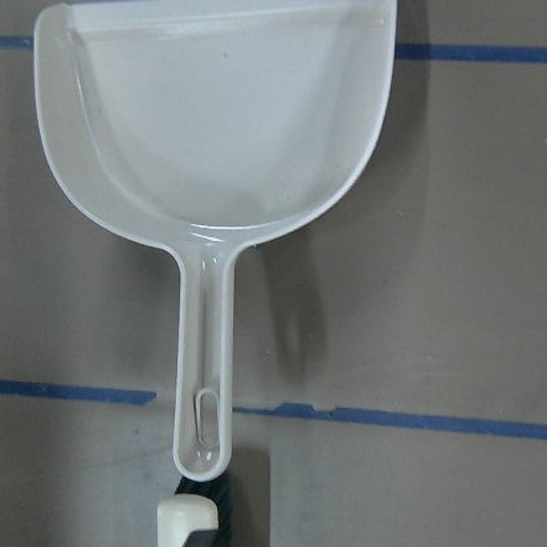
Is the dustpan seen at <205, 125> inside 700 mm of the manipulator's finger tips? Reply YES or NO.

YES.

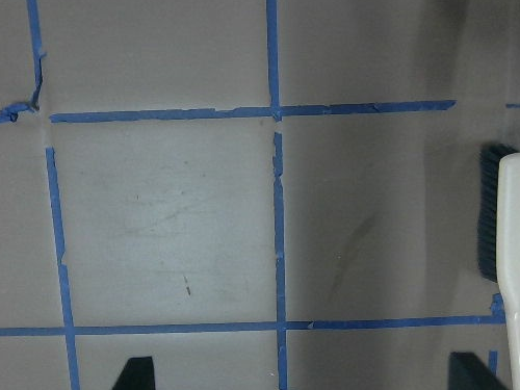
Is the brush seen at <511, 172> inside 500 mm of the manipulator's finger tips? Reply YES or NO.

YES.

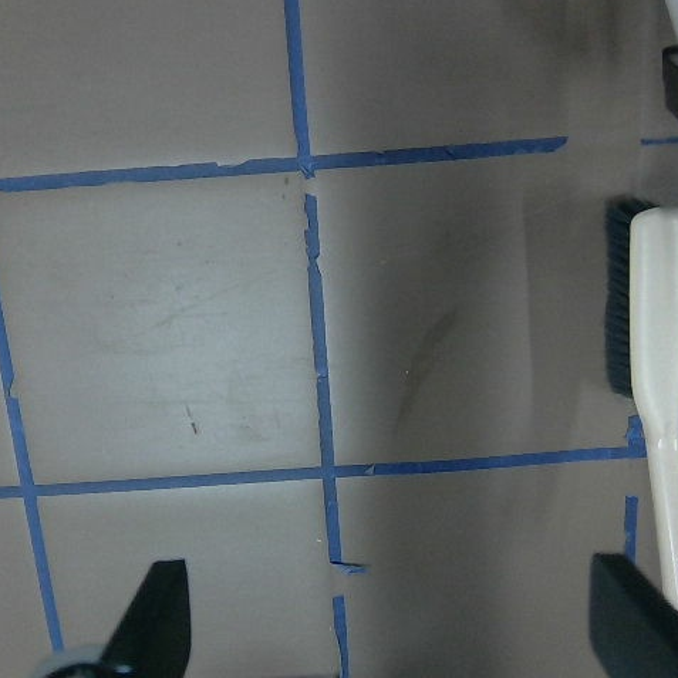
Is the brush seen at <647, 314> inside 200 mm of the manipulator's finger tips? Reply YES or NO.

NO.

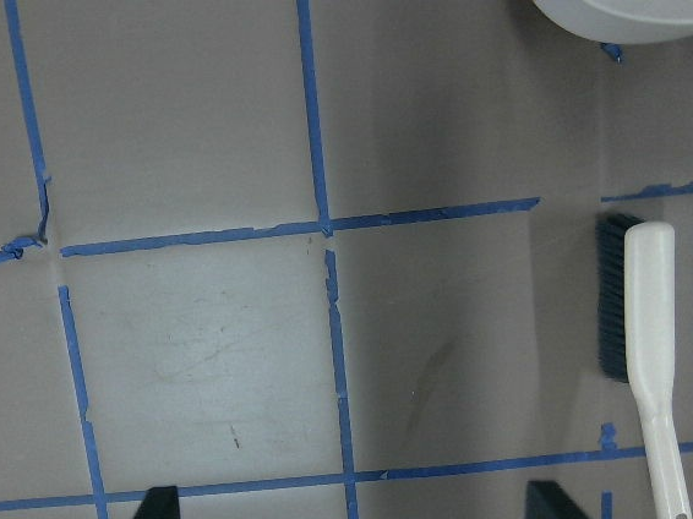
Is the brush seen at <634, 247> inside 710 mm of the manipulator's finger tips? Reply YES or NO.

YES.

